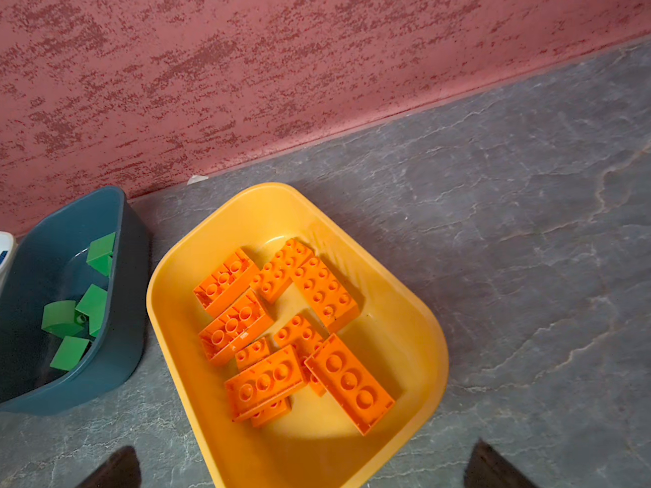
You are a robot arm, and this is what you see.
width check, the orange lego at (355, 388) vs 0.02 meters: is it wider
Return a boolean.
true
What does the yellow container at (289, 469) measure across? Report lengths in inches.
I'd estimate 6.4 inches.
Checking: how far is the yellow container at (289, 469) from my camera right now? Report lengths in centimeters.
24.8 centimeters from the camera.
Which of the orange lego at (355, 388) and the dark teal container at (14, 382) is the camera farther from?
The dark teal container is further away.
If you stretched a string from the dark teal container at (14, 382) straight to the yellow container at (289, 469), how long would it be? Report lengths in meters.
Around 0.315 meters.
